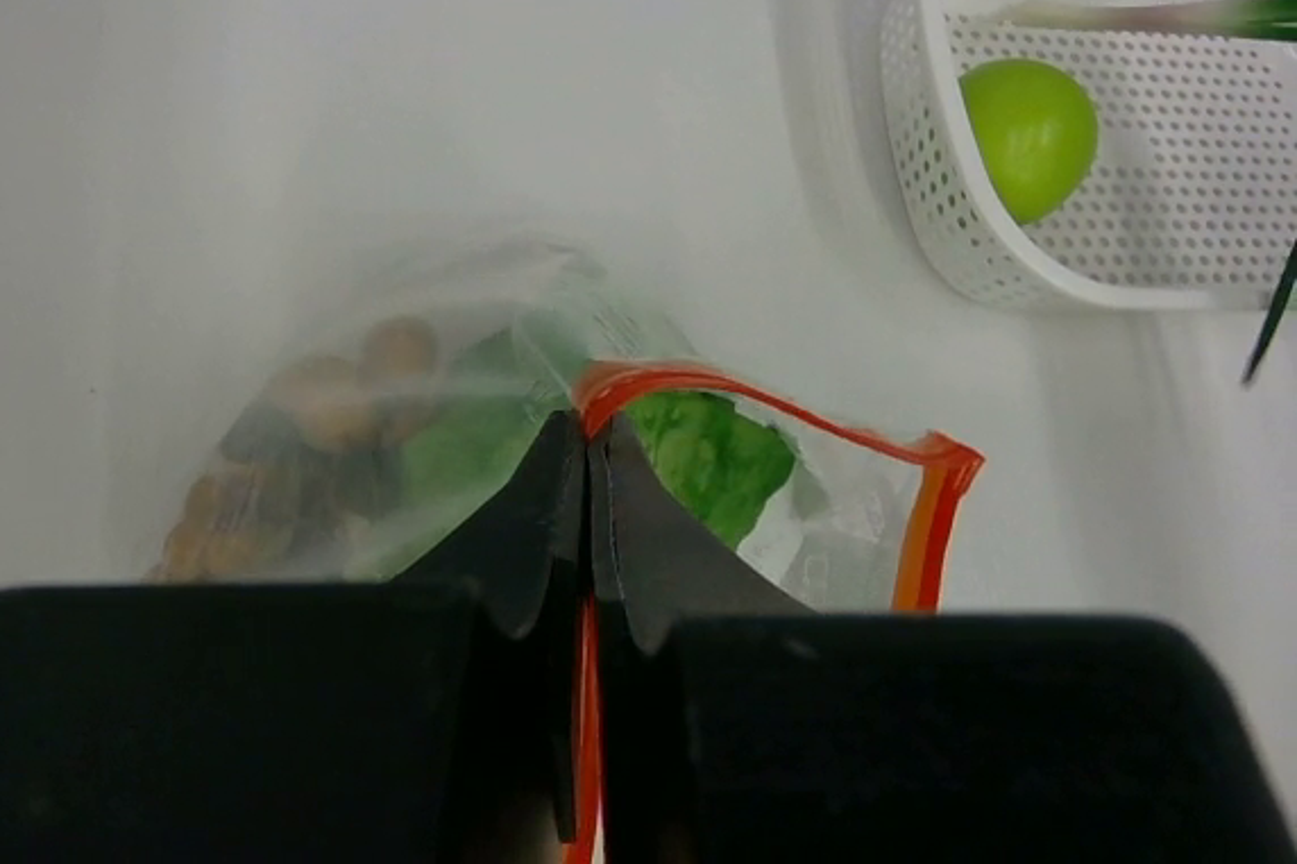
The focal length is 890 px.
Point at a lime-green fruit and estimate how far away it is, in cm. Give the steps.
Position in the image: (1032, 116)
Edges: (1011, 59), (1062, 200)
Span in pixels = √((1062 − 1011)² + (200 − 59)²) = 150 px
Real span ≈ 7.1 cm
Distance from the camera = focal length × real span ÷ span in pixels = 890 × 7.1 ÷ 150 = 42.1 cm
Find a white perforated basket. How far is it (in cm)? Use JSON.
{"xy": [1177, 218], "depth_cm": 50.3}
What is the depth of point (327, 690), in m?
0.032
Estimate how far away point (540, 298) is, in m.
0.408
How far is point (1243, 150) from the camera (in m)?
0.529
